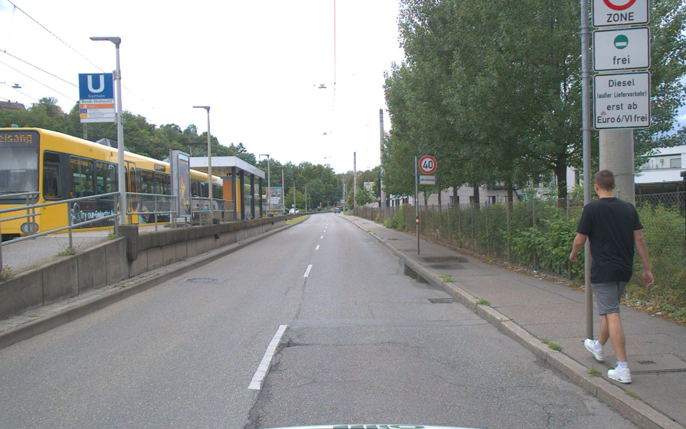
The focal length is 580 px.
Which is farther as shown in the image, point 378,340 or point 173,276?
point 173,276

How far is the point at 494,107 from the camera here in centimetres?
1533

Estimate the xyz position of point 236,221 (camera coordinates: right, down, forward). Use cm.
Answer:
(-505, 44, 2600)

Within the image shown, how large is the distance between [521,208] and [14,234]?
12.2 metres

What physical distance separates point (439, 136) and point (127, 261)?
9684mm

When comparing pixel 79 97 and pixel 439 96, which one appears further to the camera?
pixel 439 96

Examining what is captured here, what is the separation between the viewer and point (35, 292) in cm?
832

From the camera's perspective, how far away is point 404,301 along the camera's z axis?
1055 centimetres

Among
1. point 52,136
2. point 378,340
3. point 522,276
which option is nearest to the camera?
point 378,340

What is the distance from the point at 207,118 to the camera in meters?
21.2

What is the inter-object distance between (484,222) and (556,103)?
4368mm

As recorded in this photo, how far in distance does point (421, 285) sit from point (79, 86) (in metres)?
8.39

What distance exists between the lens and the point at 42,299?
8549 mm

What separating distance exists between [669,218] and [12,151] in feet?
46.0

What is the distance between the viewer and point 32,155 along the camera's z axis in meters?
14.0

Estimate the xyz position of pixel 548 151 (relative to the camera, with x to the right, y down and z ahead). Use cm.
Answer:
(510, -145, 1474)

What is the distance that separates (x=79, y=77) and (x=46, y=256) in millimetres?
4281

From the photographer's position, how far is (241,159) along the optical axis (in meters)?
26.8

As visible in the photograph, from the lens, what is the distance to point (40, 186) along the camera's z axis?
45.1 feet

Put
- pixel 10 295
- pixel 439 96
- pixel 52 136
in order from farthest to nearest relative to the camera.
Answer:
pixel 439 96
pixel 52 136
pixel 10 295

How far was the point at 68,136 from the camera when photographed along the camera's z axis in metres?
15.3

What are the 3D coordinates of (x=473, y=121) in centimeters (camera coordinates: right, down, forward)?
(320, -218, 1473)
